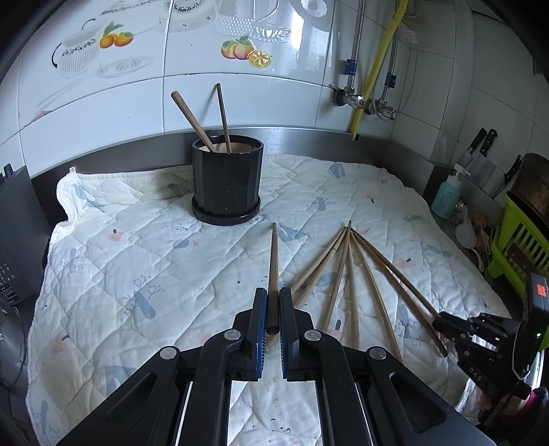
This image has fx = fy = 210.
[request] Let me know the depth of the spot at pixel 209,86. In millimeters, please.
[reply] 289 mm
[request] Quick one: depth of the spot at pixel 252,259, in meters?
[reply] 0.259 m
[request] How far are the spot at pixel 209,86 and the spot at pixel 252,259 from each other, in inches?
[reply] 12.2 in
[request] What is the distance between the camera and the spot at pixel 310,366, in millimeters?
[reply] 66 mm
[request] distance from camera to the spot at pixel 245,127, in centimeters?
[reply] 35.2 cm
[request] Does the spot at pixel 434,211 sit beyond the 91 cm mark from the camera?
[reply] no
